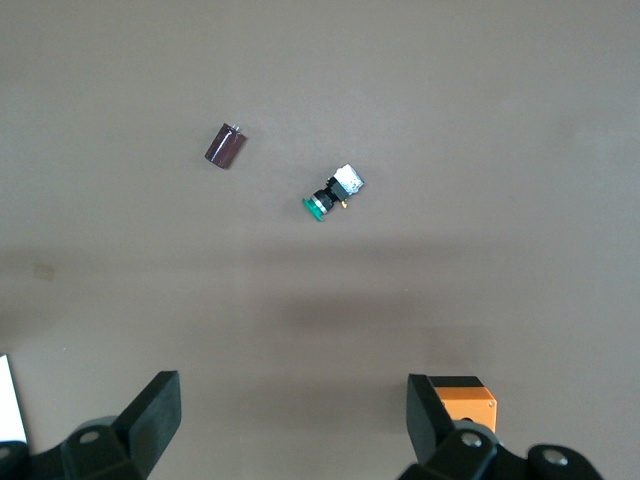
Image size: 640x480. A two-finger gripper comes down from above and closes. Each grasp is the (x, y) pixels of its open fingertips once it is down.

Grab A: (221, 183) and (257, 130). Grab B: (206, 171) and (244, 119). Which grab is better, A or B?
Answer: B

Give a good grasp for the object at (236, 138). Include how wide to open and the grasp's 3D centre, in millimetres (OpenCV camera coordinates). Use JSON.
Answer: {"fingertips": [[210, 136], [243, 157]], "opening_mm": 51, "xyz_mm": [-125, -124, 507]}

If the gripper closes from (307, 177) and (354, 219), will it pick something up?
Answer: Yes

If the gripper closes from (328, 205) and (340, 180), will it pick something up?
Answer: No

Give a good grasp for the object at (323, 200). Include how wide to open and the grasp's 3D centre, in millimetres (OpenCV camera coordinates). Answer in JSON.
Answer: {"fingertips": [[320, 176], [349, 212]], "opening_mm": 60, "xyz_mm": [17, -62, 512]}

